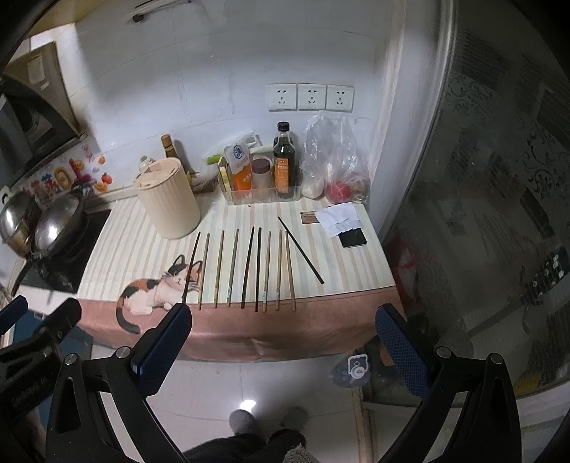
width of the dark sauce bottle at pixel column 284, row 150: 61 millimeters
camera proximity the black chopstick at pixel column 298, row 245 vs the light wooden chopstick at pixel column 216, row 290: the light wooden chopstick
